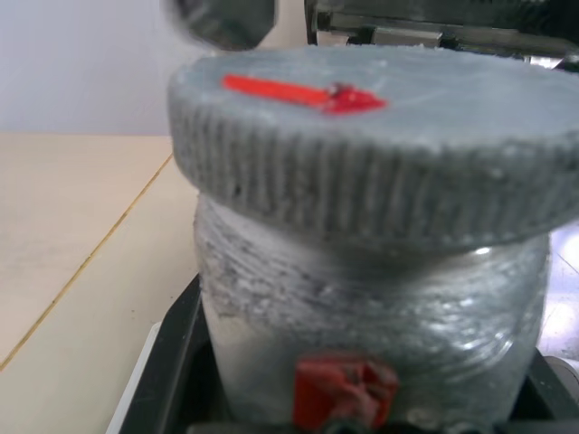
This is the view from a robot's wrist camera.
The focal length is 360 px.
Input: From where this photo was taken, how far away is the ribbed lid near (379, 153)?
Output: roughly 1.8 inches
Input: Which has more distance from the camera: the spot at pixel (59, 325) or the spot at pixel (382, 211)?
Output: the spot at pixel (59, 325)
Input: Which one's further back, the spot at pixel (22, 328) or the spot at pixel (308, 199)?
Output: the spot at pixel (22, 328)
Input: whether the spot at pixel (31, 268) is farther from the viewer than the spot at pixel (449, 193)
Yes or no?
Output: yes
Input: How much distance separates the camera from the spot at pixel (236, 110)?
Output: roughly 2.1 inches
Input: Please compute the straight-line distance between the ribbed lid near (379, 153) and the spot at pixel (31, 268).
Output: roughly 14.6 inches
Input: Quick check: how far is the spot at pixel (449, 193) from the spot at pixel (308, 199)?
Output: roughly 0.7 inches
